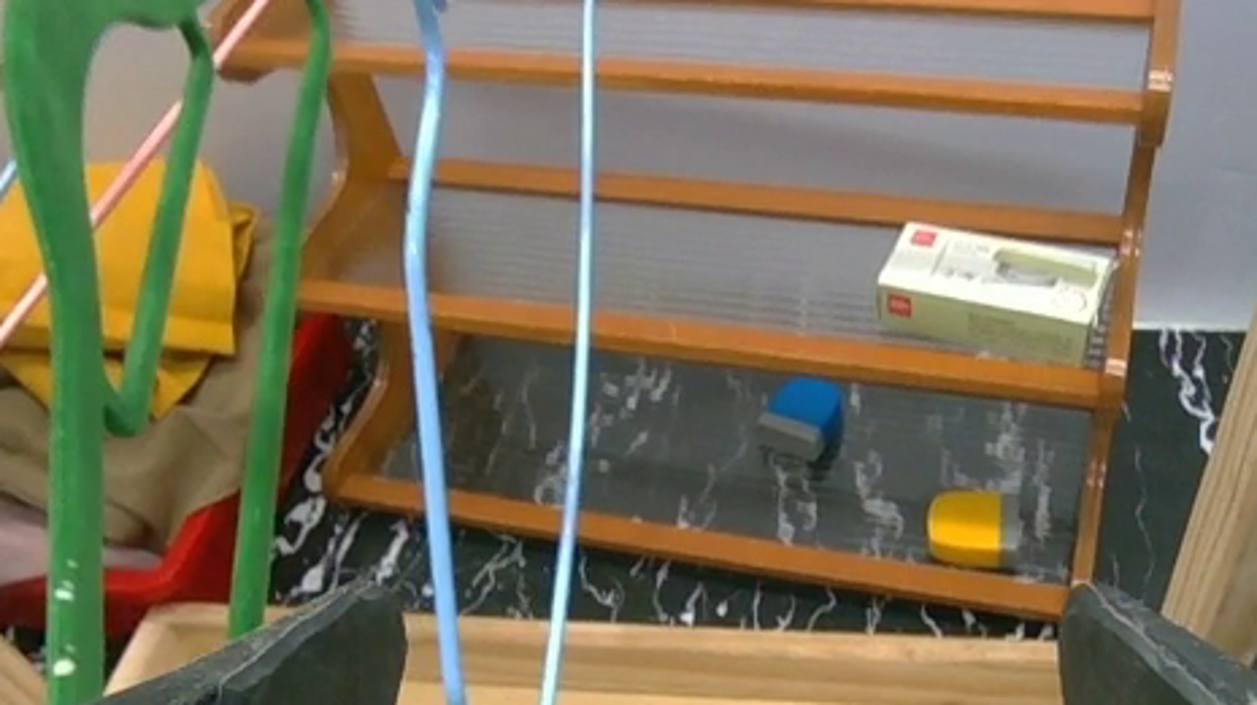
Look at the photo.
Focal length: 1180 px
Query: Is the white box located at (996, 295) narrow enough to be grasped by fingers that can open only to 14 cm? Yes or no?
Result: yes
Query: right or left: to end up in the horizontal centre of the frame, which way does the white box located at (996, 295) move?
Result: left
